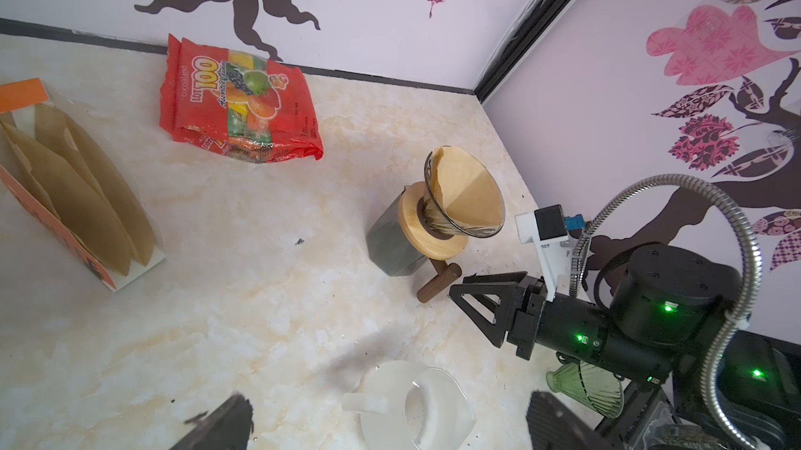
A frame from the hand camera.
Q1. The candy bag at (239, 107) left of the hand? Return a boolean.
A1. True

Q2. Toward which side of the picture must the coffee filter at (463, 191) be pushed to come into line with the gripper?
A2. left

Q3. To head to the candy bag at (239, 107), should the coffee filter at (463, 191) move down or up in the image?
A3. up

